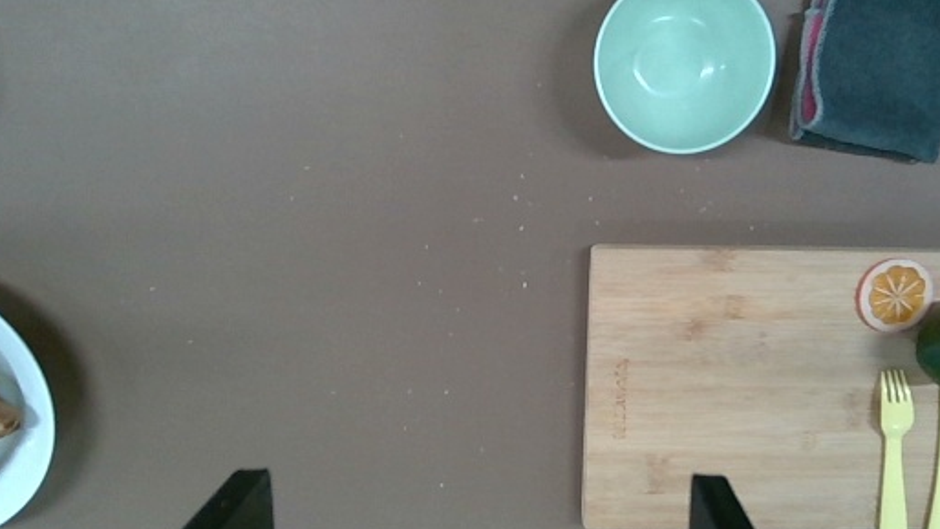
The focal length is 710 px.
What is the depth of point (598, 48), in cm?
46.6
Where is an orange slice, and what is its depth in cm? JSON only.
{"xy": [893, 299], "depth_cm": 53.5}
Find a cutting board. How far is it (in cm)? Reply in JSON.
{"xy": [736, 359], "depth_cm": 54.8}
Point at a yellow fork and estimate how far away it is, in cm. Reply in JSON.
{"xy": [893, 385], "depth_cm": 54.7}
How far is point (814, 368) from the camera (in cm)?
55.0
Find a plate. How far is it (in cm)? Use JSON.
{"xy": [8, 473], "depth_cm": 55.1}
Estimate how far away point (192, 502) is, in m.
0.586
